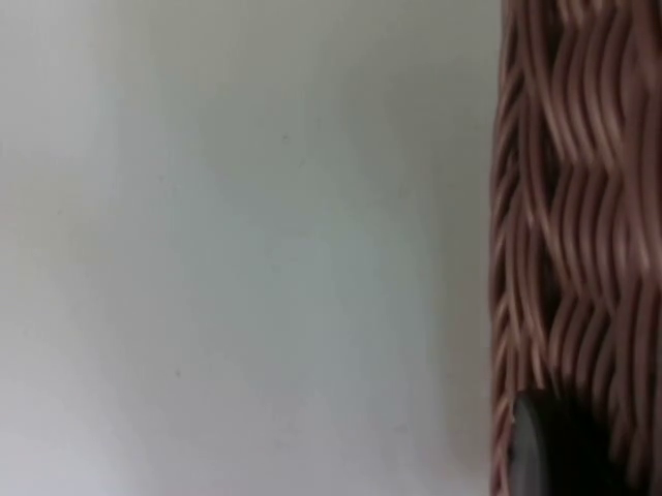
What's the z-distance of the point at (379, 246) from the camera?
Roughly 8.8 inches from the viewpoint.

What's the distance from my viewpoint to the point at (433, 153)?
8.8 inches from the camera.

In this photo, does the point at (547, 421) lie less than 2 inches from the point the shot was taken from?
no

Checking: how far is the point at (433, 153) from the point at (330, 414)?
About 3.9 inches.

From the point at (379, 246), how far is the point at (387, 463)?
That's roughly 3.1 inches.

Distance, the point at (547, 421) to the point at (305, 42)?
That's roughly 5.6 inches.

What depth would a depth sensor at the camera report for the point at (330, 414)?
The point at (330, 414) sits about 8.7 inches away.

